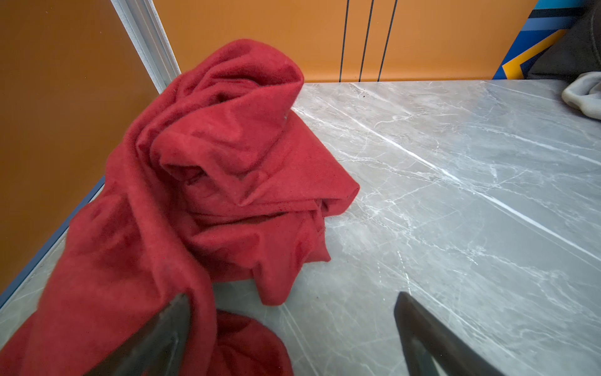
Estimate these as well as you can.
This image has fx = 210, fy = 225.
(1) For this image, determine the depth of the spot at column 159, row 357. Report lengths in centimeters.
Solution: I'd estimate 7.5 centimeters.
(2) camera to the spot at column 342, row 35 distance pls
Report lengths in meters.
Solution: Roughly 0.362 meters.
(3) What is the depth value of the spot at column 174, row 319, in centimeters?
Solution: I'd say 8.1 centimeters.
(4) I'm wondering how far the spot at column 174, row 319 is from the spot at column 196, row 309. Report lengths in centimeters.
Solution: Close to 1.2 centimeters.
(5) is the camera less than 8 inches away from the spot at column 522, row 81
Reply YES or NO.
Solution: NO
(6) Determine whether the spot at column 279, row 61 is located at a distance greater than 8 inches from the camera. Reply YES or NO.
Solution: NO
